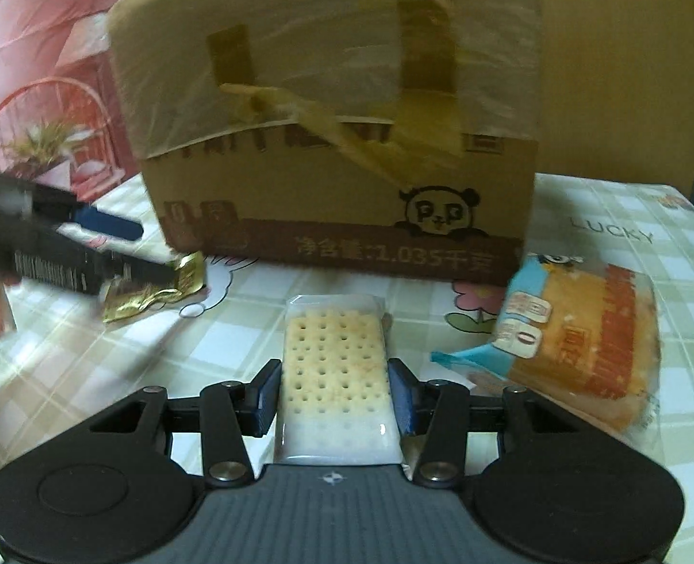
[request] What's the depth of the orange cake packet at 585,343 in this frame in inches? Round it. Say it as you would aloud.
[reply] Four inches
[request] What's the depth to the spot at 308,447 in inches? Round it. Say it as you would aloud.
[reply] Four inches
[request] Can you tell how far the cracker pack at 335,362 is from the camera in inches? Round it. Say it as you would aloud.
[reply] Five inches
[request] Could you estimate how far the spot at 530,130 is from the camera in inches? Round it. Say it as you would aloud.
[reply] Six inches
